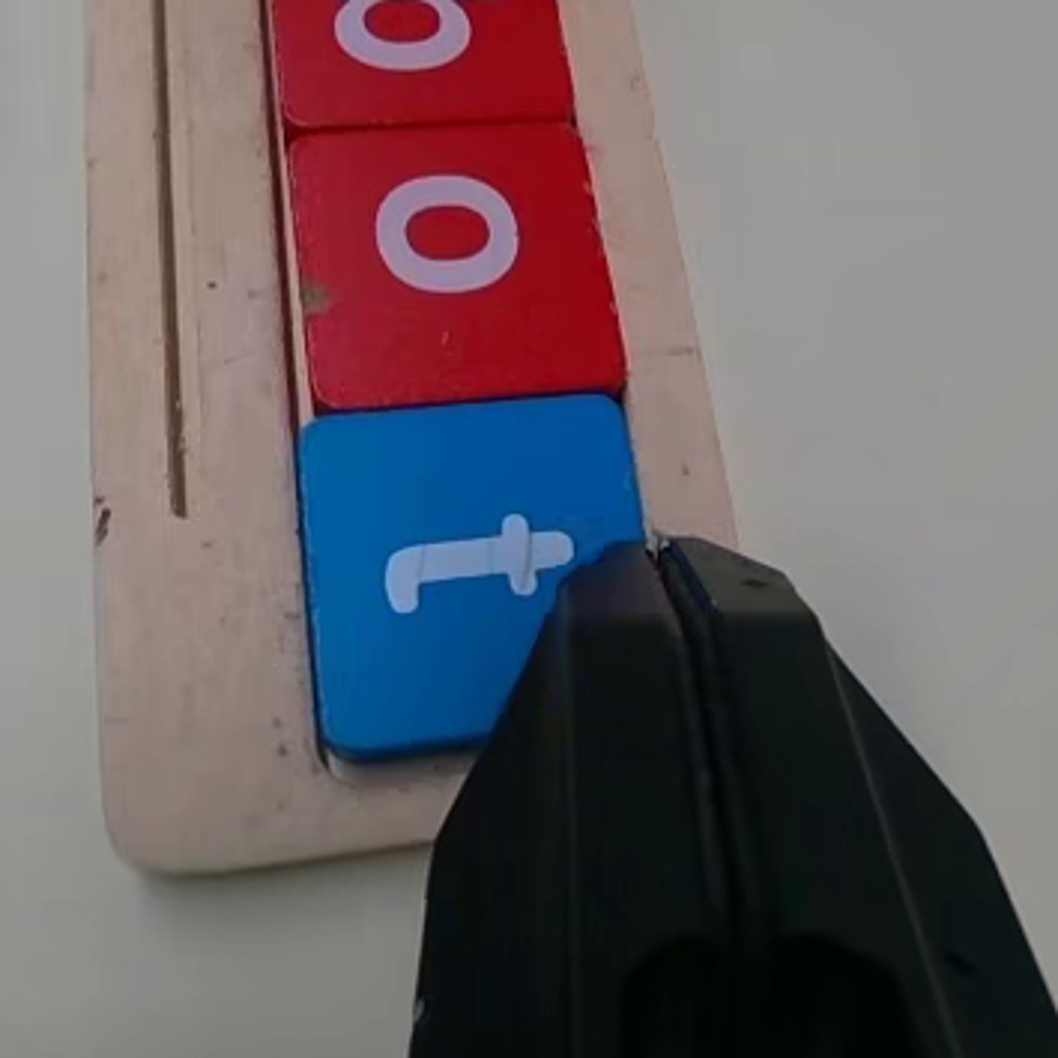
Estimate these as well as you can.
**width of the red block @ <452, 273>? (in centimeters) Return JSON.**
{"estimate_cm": 2.9}

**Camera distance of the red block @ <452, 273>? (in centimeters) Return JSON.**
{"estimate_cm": 11.0}

